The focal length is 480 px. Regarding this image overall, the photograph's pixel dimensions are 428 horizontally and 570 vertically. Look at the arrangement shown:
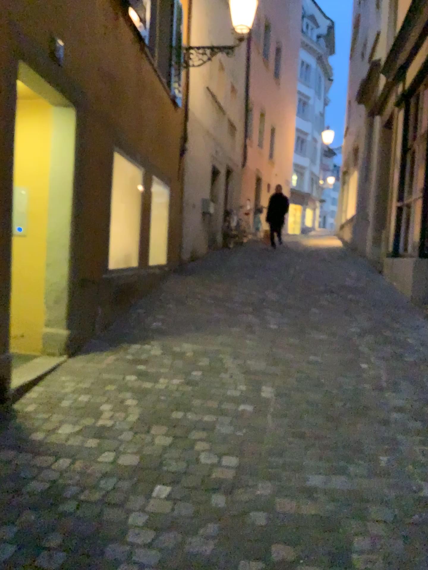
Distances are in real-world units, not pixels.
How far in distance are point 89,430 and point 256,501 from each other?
1023mm

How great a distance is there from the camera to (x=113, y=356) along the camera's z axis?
12.5ft

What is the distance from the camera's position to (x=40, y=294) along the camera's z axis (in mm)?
3557

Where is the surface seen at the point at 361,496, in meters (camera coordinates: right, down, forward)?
(0.62, 0.92, 2.02)

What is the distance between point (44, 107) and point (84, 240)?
3.54ft

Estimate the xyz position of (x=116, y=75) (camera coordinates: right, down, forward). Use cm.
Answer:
(-90, -189, 447)

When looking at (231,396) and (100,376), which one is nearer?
(231,396)

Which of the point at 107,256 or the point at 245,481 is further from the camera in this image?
the point at 107,256

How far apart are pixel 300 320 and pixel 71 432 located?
2.94 metres

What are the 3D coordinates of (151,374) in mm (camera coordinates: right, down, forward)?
(-440, 681, 3426)

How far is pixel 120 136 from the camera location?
186 inches

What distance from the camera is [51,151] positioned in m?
3.86

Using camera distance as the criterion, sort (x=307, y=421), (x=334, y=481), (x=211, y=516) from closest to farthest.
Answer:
(x=211, y=516), (x=334, y=481), (x=307, y=421)

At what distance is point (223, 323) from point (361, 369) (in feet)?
5.43

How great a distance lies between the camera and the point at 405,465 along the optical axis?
7.43ft

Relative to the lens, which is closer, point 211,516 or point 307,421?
point 211,516

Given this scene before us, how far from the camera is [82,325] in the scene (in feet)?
13.5

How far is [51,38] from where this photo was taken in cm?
317

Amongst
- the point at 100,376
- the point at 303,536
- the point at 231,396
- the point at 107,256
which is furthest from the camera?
the point at 107,256

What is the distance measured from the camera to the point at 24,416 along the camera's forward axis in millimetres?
2709

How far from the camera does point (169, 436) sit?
2514 millimetres

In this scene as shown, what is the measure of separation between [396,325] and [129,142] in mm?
3304

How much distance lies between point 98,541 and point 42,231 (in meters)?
2.50
